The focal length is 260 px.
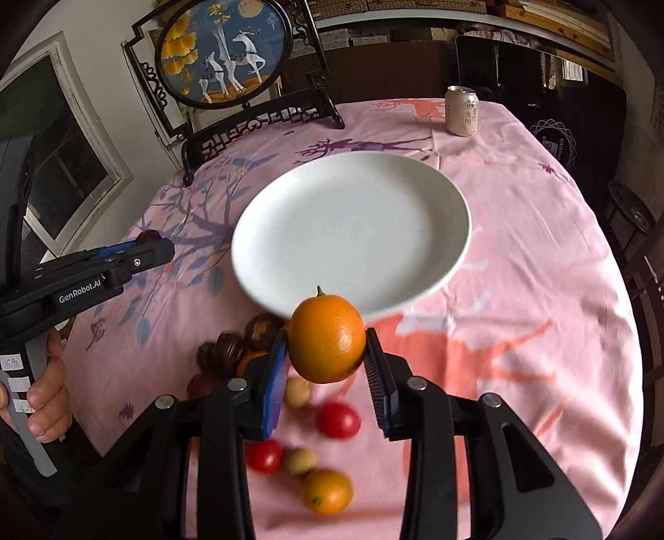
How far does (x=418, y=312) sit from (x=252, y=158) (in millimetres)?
444

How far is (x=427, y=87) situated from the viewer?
2.762ft

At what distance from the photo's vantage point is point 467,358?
17.2 centimetres

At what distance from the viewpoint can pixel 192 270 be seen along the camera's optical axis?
0.313 meters

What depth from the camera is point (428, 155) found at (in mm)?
337

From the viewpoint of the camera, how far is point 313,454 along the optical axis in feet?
0.515

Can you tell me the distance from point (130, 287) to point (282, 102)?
492mm

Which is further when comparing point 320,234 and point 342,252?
point 320,234

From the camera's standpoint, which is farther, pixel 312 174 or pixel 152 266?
pixel 312 174

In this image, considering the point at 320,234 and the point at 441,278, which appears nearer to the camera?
the point at 441,278

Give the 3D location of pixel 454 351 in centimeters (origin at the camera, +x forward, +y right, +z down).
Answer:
(17.9, 10.0, 6.4)

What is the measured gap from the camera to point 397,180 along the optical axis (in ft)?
0.999

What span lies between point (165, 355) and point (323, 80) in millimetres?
598

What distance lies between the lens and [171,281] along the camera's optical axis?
0.313 m

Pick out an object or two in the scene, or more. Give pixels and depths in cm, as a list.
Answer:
- pink tablecloth (518, 257): 20.8 cm
- white plate (352, 224): 28.3 cm
- kumquat (325, 339): 10.1 cm

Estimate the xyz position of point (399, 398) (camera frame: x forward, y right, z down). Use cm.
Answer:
(7.1, 2.2, 4.0)

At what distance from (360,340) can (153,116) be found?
5.412ft

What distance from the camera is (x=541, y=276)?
0.616ft
